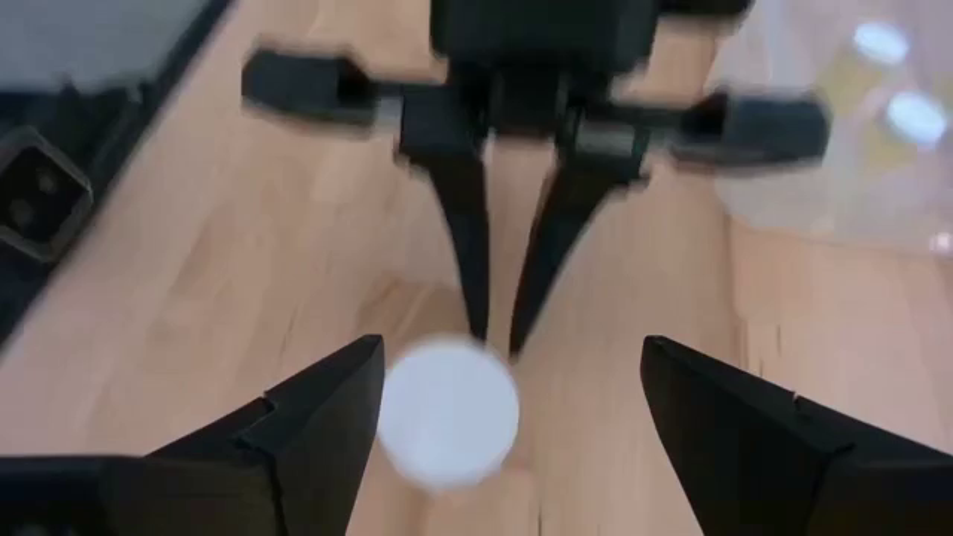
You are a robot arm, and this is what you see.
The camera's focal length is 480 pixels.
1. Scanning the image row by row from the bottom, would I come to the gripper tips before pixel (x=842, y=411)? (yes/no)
no
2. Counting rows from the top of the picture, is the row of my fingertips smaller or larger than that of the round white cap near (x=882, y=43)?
larger
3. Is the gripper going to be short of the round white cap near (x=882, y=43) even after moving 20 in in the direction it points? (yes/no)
no
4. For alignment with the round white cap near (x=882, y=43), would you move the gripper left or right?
right
